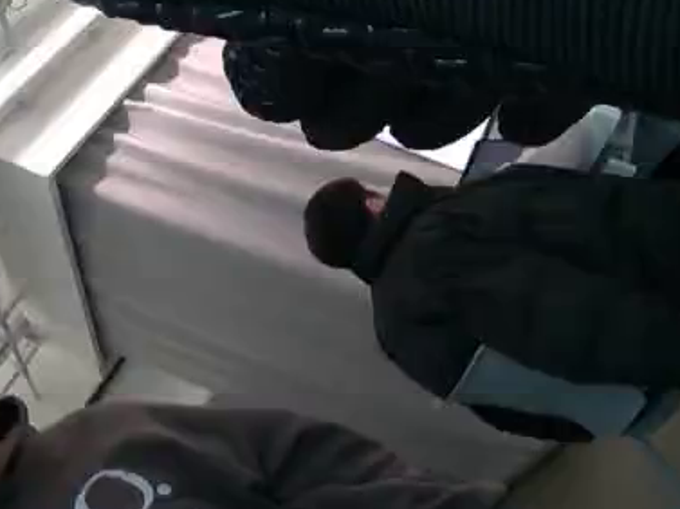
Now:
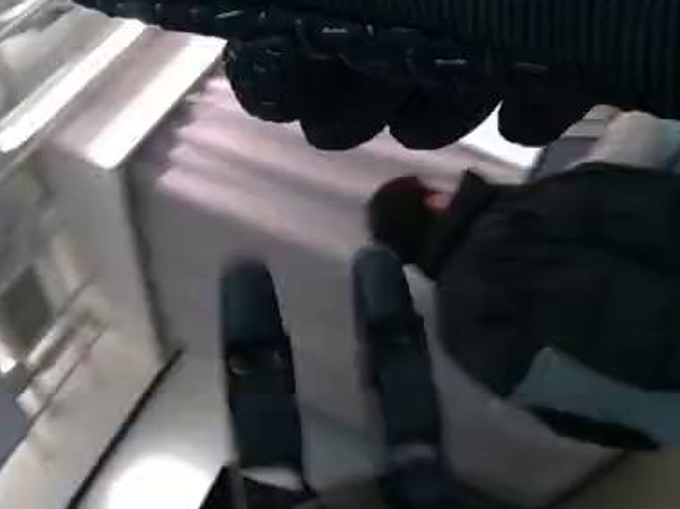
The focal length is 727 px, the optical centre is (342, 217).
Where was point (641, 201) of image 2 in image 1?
[569, 201]
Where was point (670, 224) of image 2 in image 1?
[596, 223]
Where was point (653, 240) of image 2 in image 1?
[581, 239]
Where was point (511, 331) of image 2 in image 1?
[448, 330]
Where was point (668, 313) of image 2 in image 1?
[596, 308]
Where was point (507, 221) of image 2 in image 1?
[442, 223]
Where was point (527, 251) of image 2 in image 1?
[462, 252]
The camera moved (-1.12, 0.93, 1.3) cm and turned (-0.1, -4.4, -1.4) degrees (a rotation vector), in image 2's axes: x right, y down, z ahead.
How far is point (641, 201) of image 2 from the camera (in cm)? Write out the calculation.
Match in image 1: (569, 201)
Lens distortion: small
Corrected for the turn = (569, 201) rotated by (0.1, 4.4, 1.4) degrees = (632, 206)
Disparity in x = 632 - 641 = -9 px, too small to triangulate
Depth ≈ 135.3 cm
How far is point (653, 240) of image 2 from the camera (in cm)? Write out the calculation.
Match in image 1: (581, 239)
Lens distortion: small
Corrected for the turn = (581, 239) rotated by (0.1, 4.4, 1.4) degrees = (644, 245)
Disparity in x = 644 - 653 = -9 px, too small to triangulate
Depth ≈ 131.4 cm
